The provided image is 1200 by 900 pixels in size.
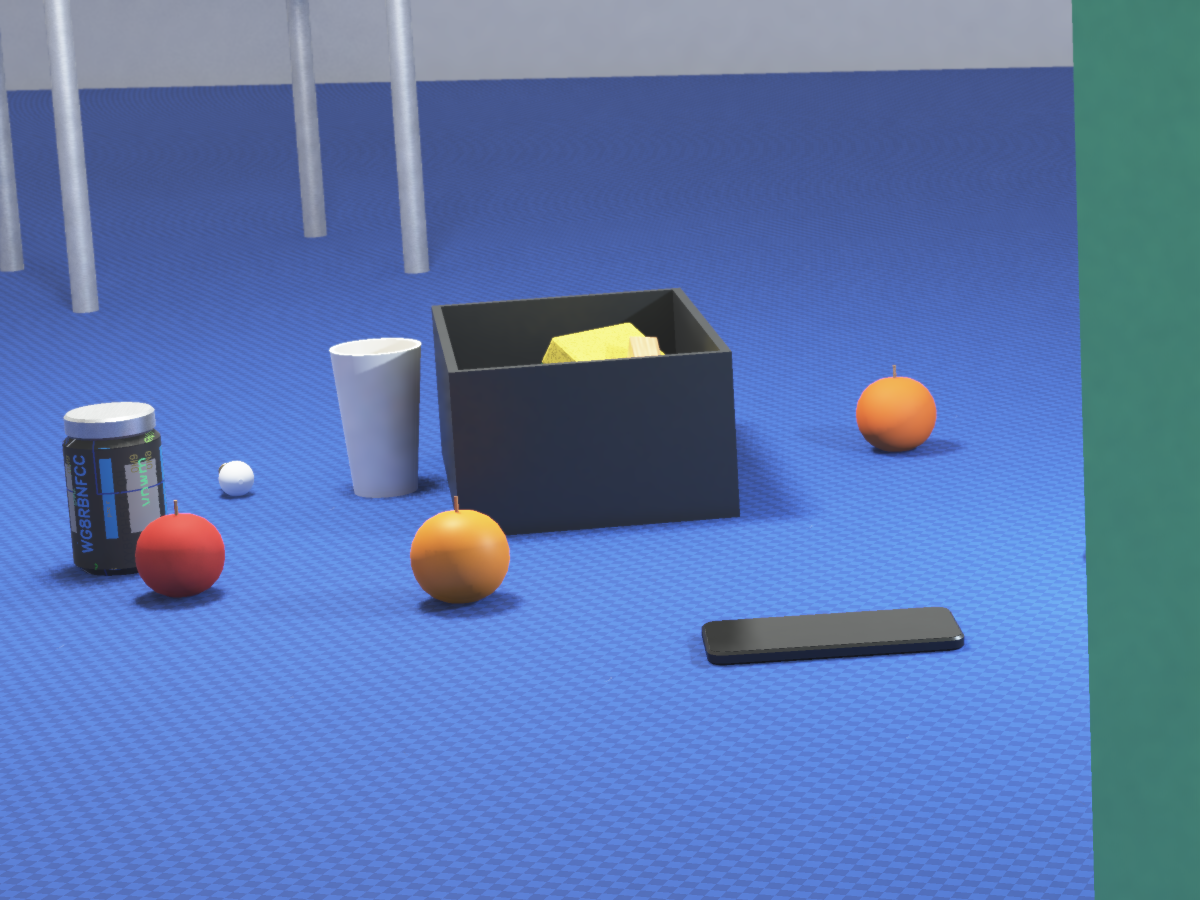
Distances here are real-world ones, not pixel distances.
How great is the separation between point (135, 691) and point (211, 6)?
4338 mm

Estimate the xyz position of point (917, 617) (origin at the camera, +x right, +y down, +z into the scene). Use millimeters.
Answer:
(193, 102, 1826)

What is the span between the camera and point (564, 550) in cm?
207.8

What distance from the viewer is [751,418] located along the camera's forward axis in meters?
2.482

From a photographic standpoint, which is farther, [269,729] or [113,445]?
[113,445]

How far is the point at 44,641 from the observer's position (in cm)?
192.2

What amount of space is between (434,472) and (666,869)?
937 mm

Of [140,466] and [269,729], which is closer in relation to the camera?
[269,729]

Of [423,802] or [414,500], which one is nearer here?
[423,802]

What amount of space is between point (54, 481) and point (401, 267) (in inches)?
42.50

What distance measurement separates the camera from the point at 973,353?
2.708 metres

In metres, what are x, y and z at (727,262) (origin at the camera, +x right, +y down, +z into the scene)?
(0.141, -0.207, 3.325)

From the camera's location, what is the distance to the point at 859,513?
2133 mm

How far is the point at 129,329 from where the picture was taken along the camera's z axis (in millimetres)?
3115

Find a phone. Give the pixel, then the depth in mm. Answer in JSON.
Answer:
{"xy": [831, 635], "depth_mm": 1799}

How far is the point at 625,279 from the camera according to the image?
324.9 cm

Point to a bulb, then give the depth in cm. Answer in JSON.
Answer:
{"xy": [235, 478], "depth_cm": 229.2}

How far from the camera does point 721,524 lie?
212.5cm

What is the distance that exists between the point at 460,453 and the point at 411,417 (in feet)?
0.527
